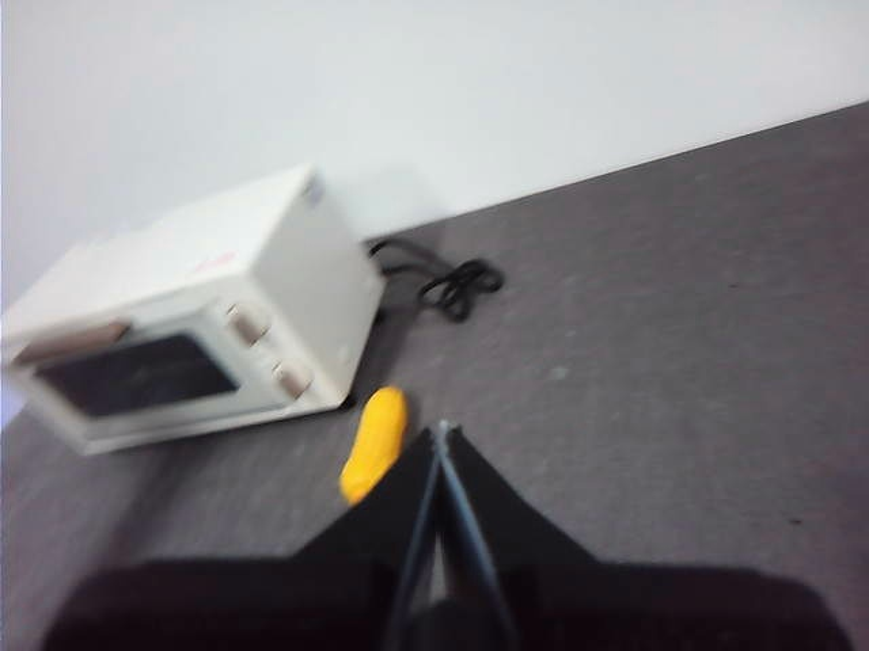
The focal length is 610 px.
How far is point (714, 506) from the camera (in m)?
0.418
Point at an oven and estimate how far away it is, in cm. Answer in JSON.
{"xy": [192, 307], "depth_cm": 54.1}
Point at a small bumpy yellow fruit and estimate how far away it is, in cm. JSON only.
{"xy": [374, 442], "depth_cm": 54.1}
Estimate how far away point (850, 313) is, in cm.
49.1
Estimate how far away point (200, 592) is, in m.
0.054
